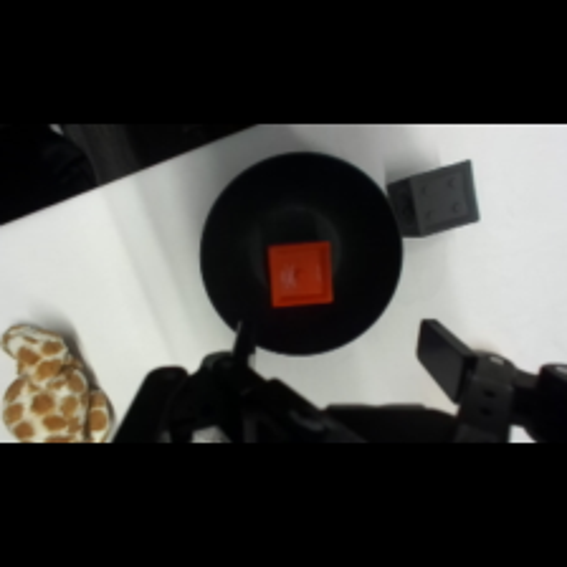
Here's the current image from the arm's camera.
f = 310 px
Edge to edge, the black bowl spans eighteen centimetres.
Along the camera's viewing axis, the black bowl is thirty-two centimetres out.
